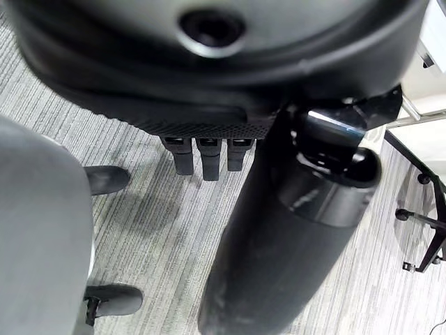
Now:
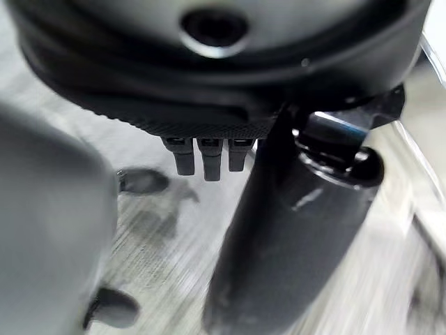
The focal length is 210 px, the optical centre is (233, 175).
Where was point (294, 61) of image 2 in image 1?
on the gripper
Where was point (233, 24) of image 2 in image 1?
on the gripper
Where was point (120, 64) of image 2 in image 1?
on the gripper
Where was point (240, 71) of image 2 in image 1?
on the gripper
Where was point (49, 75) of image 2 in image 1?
on the gripper
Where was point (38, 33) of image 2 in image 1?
on the gripper
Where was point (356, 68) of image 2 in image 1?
on the gripper
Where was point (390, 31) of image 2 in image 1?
on the gripper
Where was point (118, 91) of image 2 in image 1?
on the gripper
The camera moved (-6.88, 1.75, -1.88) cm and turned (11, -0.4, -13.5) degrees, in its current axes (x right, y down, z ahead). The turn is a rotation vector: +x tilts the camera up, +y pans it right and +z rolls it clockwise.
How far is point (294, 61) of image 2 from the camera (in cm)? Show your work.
Same point in image 1: it moves with the camera, so can't triangulate
Depth ≈ 5.3 cm
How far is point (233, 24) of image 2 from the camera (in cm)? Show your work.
Same point in image 1: it moves with the camera, so can't triangulate
Depth ≈ 4.9 cm
